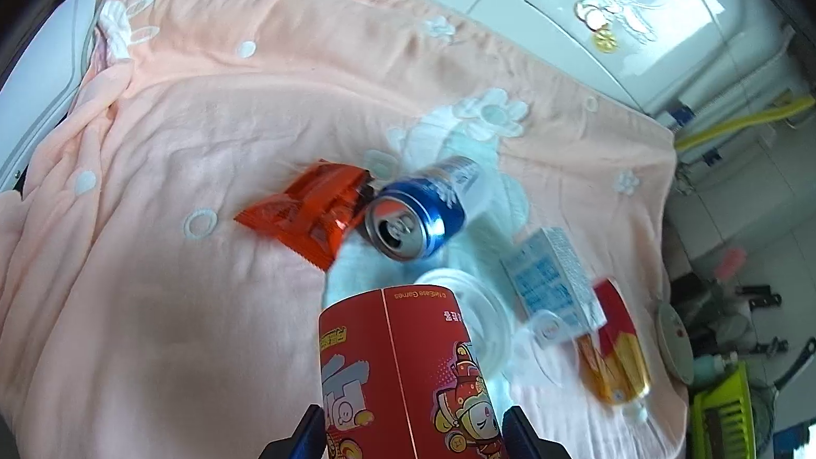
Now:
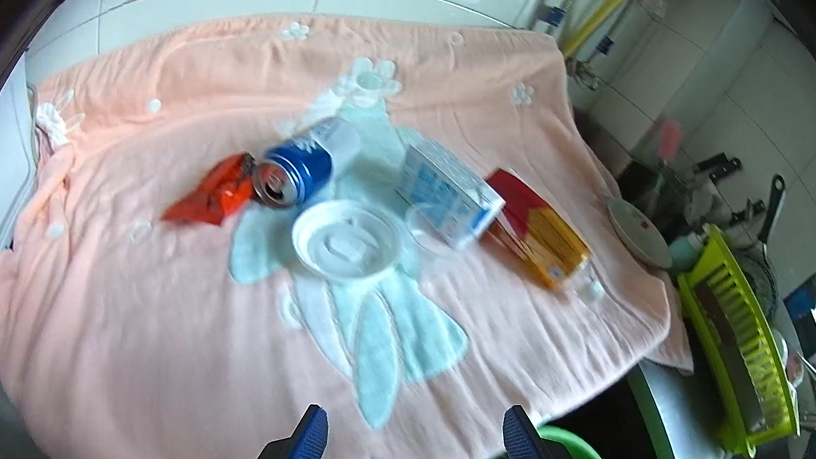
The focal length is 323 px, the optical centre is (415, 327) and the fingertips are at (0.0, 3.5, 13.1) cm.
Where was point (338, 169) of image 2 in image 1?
[463, 228]
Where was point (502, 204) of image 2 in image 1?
[603, 323]
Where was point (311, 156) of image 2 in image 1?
[449, 211]
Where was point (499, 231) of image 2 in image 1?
[585, 340]
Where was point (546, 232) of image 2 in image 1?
[625, 357]
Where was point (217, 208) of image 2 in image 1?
[322, 238]
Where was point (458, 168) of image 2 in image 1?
[578, 273]
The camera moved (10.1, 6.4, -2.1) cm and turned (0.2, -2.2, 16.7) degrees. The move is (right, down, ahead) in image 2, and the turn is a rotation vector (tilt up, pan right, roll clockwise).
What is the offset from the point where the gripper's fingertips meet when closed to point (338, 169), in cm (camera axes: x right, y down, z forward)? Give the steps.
Match in image 1: (463, 228)
Lens distortion: too large to triangulate
Depth: about 28.7 cm
Right of the camera: about -7.6 cm
Down from the camera: about -15.8 cm
From the fingertips = (right, down, depth) - fingertips = (-7.6, -15.8, 28.7) - (0.0, 3.5, 13.1) = (-7.6, -19.3, 15.6) cm
If I closed now, would that point be between the fingertips? no
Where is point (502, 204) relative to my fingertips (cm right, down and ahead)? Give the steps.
Match in image 1: (603, 323)
Lens distortion: too large to triangulate
Depth: about 29.8 cm
Right of the camera: about 8.7 cm
Down from the camera: about -12.3 cm
From the fingertips = (right, down, depth) - fingertips = (8.7, -12.3, 29.8) - (0.0, 3.5, 13.1) = (8.7, -15.8, 16.7) cm
If I closed now, would that point be between the fingertips? no
